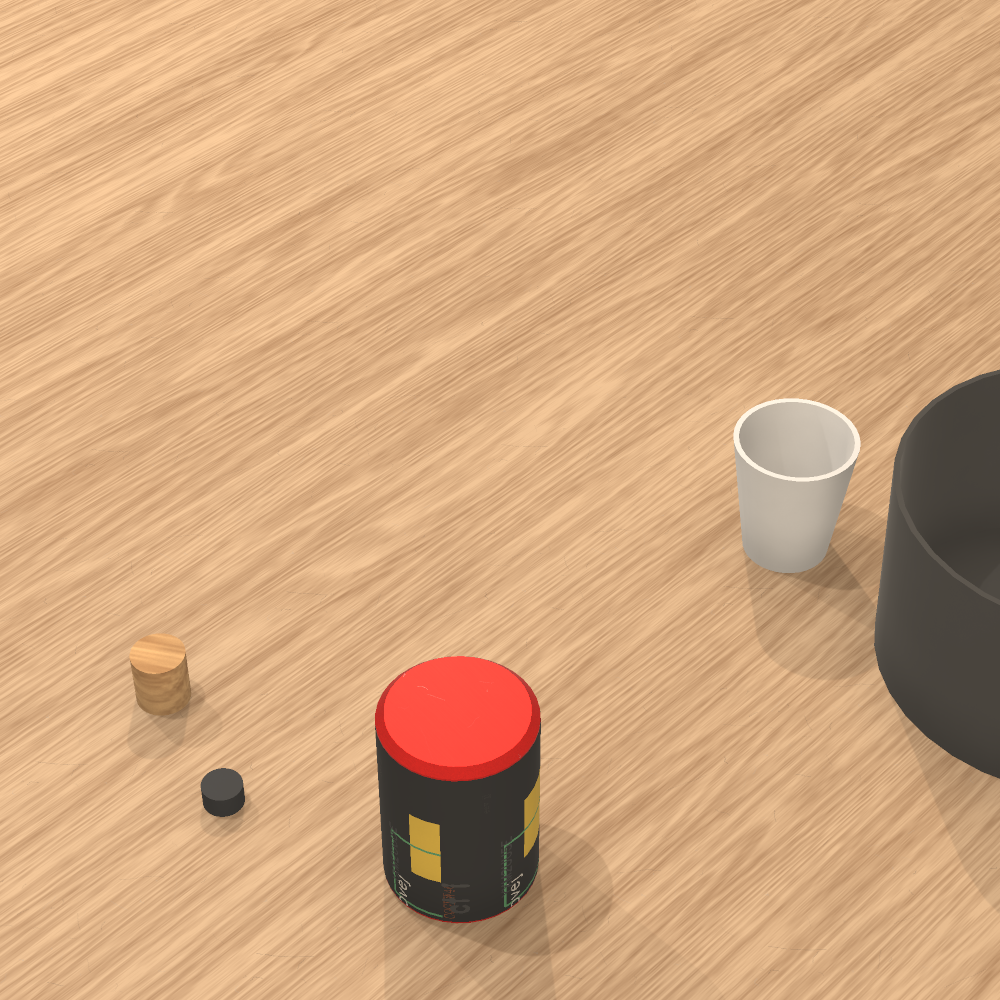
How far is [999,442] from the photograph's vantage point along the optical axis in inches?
47.30

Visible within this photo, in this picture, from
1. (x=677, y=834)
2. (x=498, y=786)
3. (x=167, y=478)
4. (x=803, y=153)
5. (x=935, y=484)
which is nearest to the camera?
(x=498, y=786)

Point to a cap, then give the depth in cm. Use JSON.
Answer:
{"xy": [222, 792], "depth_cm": 109.5}

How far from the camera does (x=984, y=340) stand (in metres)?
1.372

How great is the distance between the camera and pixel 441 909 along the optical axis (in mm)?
1042

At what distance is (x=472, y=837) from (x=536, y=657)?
18.8cm

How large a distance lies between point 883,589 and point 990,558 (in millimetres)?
107

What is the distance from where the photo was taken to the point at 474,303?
1.401 meters

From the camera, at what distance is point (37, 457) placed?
4.249 ft

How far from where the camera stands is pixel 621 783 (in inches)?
43.88

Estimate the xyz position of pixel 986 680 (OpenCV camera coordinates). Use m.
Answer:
(0.233, 0.086, 1.079)

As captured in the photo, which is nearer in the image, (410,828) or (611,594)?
(410,828)

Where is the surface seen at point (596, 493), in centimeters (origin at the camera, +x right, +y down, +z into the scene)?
(5.4, -0.4, 127.1)

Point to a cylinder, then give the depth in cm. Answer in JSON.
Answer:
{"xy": [160, 674], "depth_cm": 112.8}

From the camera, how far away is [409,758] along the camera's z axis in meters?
0.984

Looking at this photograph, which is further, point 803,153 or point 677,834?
point 803,153

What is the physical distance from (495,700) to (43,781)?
254mm

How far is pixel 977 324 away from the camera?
4.541ft

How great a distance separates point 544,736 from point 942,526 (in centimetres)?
25.7
